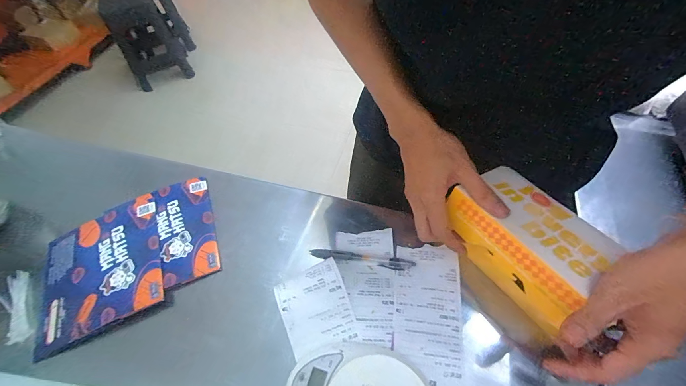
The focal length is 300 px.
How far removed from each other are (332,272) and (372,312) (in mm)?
68

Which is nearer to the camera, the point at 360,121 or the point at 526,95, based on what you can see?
the point at 526,95

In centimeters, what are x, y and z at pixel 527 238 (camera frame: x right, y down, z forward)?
(18.4, 4.5, 29.5)

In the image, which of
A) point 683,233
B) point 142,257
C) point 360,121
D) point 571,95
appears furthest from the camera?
point 360,121

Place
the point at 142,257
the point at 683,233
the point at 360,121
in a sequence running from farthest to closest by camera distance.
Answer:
the point at 360,121
the point at 142,257
the point at 683,233

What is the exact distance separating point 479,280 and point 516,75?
0.880 ft

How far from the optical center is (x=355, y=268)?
0.389 metres

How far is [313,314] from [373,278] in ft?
0.289

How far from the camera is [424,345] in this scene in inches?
13.20

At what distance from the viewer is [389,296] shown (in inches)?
14.36

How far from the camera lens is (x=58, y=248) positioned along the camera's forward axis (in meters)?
0.425

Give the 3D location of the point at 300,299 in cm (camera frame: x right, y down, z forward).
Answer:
(-4.9, 12.4, 34.3)

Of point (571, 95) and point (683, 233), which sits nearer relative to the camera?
point (683, 233)

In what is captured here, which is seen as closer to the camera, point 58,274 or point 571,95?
point 571,95

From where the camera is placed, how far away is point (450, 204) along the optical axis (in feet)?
1.123

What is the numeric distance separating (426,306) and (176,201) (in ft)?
1.293

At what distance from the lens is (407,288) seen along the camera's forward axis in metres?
0.368

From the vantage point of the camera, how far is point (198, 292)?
38.7 cm

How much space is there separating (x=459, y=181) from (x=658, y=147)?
1.340 ft

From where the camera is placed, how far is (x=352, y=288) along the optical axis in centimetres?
37.0

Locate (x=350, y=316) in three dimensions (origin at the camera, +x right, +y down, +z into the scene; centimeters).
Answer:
(0.9, 14.7, 35.0)

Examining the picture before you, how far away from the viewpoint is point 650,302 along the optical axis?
226 millimetres

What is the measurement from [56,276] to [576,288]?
617 millimetres
